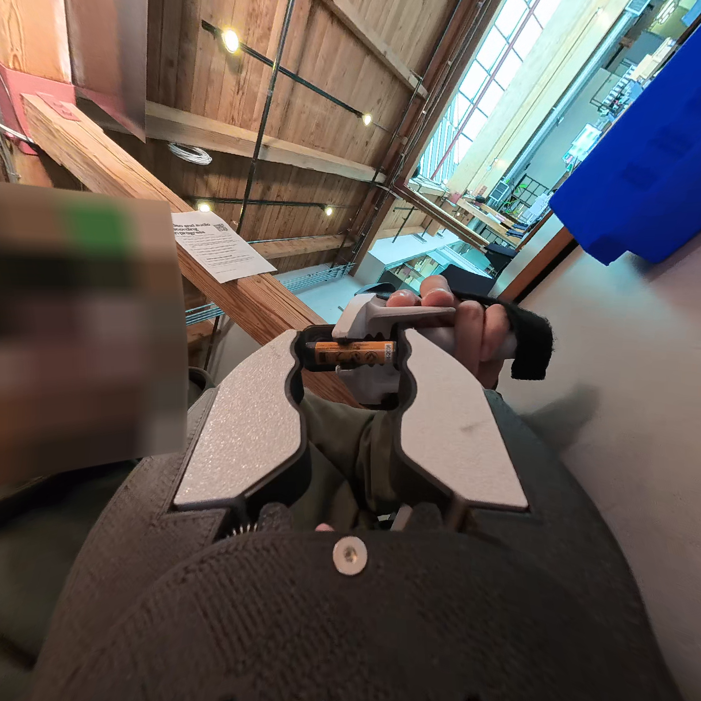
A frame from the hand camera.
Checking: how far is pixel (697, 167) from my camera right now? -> about 20.9 cm
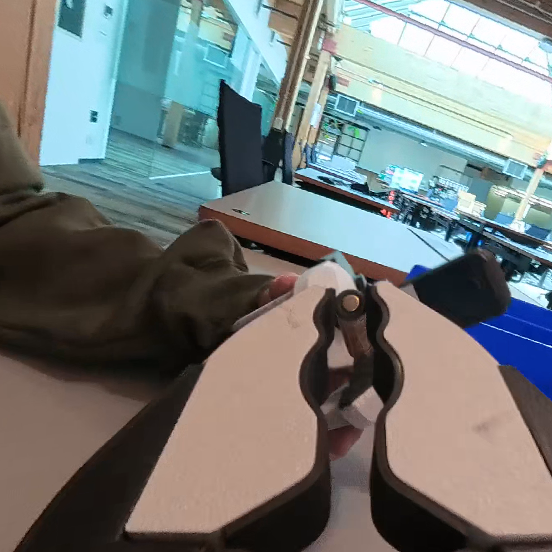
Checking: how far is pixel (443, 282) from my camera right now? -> about 27.4 cm
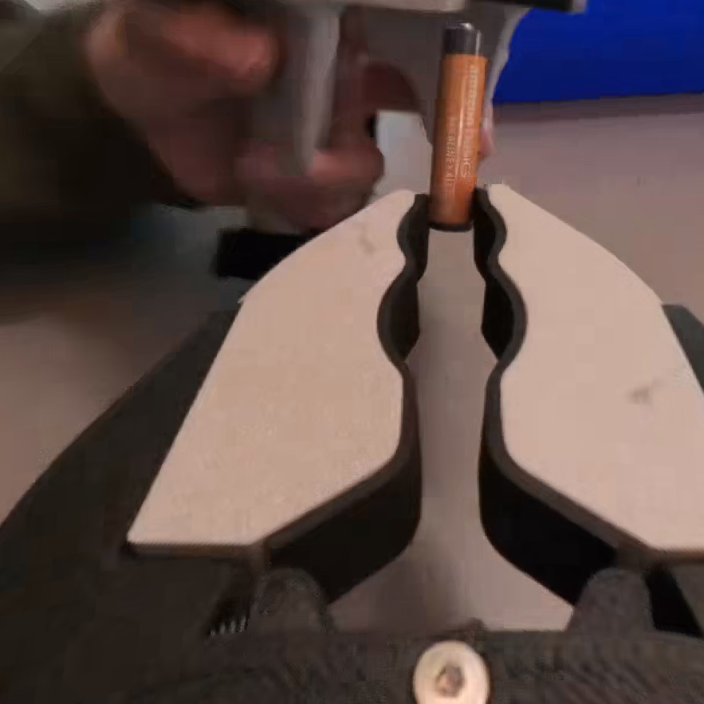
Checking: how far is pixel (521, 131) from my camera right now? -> about 33.5 cm
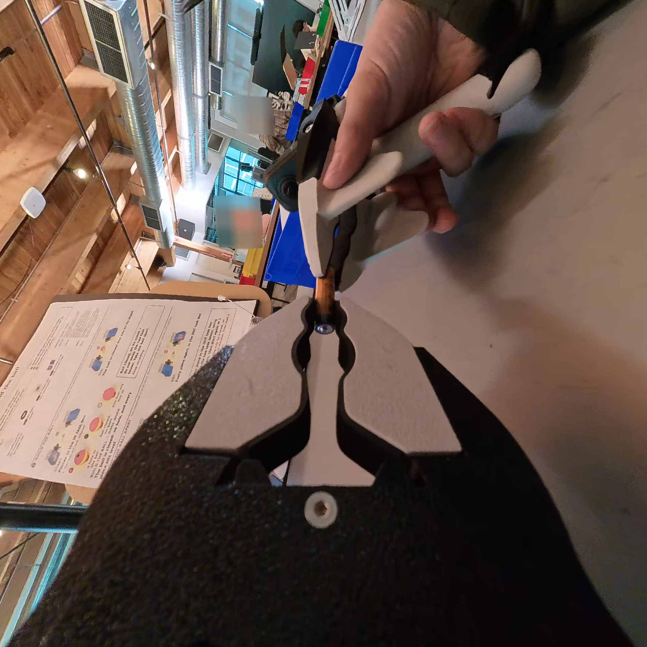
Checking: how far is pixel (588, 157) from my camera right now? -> about 12.5 cm
